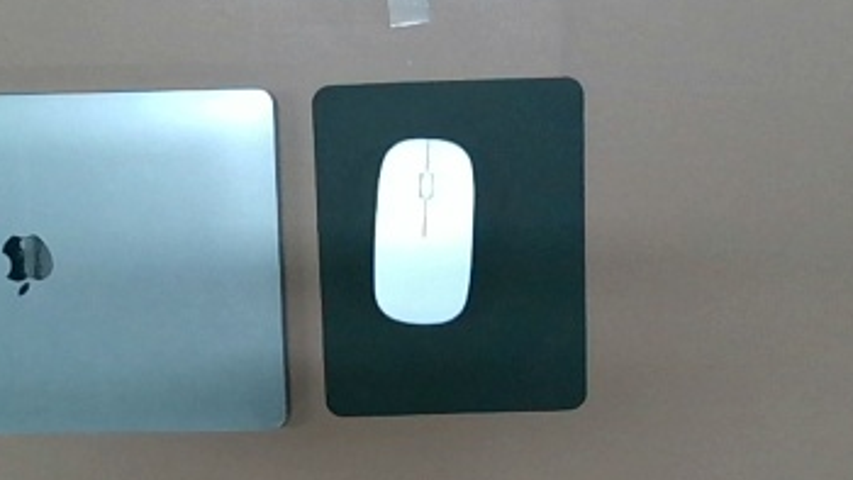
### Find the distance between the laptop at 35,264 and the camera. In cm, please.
57.6 centimeters.

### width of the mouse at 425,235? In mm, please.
58 millimeters.

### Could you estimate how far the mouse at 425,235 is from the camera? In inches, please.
22.8 inches.

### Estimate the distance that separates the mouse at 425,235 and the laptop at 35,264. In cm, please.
23.9 centimeters.

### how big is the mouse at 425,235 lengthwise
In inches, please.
4.4 inches.

